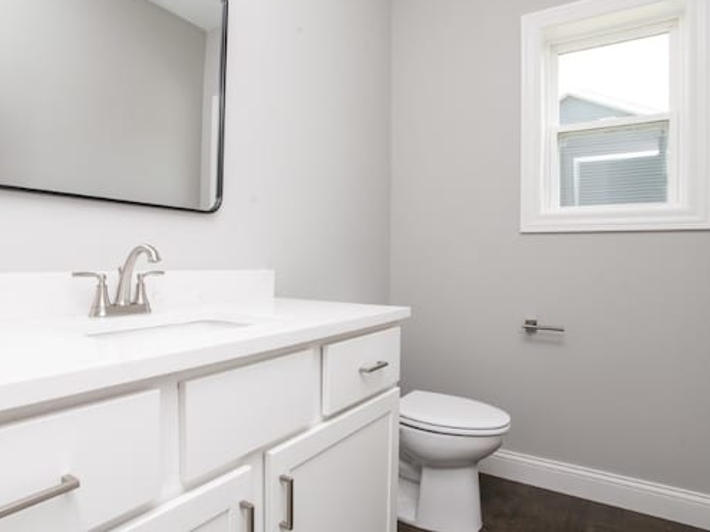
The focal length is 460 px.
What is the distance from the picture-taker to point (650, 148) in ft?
6.58

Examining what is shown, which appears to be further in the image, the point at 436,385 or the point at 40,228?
the point at 436,385

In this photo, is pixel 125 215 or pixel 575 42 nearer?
pixel 125 215

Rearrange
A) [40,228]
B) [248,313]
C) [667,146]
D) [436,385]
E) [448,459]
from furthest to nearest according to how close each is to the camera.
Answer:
[436,385], [667,146], [448,459], [248,313], [40,228]

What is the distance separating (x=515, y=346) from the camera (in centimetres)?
214

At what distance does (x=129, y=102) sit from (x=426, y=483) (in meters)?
1.62

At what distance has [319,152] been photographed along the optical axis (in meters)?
1.90

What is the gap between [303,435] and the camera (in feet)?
3.29

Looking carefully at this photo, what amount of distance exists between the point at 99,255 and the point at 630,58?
2272 millimetres

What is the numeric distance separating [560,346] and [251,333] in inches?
64.6

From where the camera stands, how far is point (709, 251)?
5.92 ft

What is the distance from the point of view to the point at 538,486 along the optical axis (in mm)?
2077

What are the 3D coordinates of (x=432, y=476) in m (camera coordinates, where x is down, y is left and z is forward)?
(0.79, -0.29, 1.74)

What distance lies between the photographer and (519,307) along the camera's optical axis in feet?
6.99

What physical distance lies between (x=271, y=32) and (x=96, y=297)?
1137 mm

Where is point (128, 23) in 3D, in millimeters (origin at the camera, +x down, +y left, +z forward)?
(-650, 609, 1209)

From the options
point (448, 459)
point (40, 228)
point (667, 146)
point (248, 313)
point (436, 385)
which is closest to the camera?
point (40, 228)

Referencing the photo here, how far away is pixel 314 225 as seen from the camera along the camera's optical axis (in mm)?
1873

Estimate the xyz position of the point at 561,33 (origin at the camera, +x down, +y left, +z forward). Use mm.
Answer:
(-1063, -942, 2129)

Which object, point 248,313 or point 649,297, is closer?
point 248,313

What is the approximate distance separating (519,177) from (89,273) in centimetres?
179

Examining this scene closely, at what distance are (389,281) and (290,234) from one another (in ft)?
2.84

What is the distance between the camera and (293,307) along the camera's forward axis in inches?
53.7
